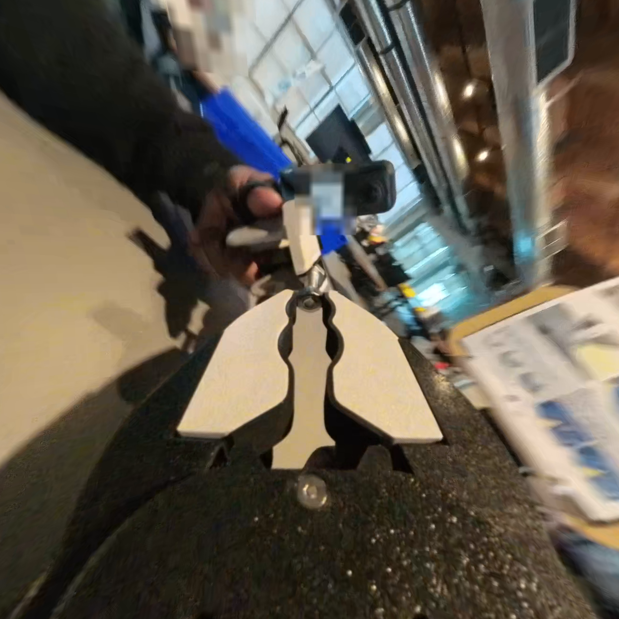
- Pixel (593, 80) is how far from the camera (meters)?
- 2.208 meters or so.
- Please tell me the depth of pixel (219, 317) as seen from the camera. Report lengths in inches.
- About 9.6 inches.
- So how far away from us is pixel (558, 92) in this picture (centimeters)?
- Pixel (558, 92) sits about 237.9 centimeters away.
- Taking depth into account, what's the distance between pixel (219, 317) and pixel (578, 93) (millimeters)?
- Best guess: 4619 millimeters.
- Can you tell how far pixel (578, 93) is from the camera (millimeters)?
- Estimated at 2828 millimeters.
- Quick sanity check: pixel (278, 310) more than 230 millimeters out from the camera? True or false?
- false
